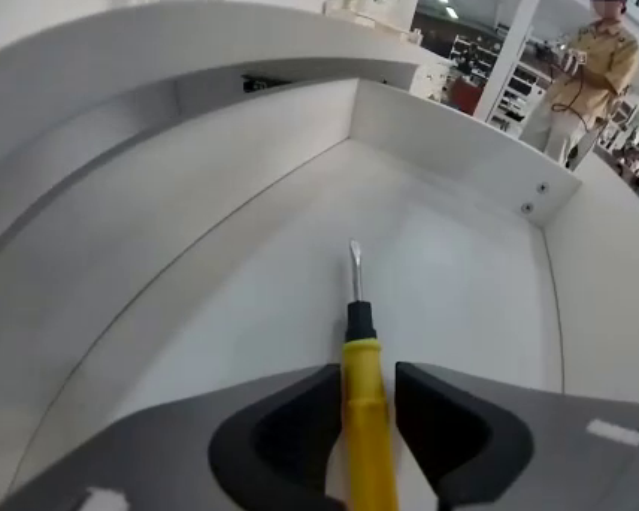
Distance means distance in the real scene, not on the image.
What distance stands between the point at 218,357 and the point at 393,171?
0.234 m

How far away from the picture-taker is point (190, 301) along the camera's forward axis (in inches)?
5.15

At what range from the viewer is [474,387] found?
5.9 centimetres

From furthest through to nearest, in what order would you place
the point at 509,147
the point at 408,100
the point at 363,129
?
1. the point at 363,129
2. the point at 408,100
3. the point at 509,147

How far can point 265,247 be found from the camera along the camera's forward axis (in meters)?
0.159

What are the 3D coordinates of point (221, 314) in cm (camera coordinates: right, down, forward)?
(-5.7, 3.3, 12.7)

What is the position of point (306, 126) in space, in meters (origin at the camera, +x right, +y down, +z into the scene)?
(-0.016, -0.123, 0.201)

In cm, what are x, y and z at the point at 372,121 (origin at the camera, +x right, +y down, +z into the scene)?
(6.0, -16.7, 25.1)

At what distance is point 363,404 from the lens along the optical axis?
91mm

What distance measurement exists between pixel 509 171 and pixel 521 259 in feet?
0.351

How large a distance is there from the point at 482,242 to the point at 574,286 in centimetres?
9.4

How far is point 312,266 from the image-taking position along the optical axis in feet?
0.494

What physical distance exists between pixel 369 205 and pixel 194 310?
0.507 ft

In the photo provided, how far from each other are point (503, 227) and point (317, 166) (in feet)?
0.691

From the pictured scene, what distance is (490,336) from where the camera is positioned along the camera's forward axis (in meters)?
0.118

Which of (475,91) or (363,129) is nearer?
(363,129)

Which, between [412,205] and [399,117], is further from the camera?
[399,117]

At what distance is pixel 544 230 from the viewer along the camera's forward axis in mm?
188

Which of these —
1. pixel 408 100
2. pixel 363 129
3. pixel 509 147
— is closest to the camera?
pixel 509 147

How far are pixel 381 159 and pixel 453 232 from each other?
0.417ft

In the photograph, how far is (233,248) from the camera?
156 mm

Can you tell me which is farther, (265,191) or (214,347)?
(265,191)

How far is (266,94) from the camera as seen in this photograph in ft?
0.469
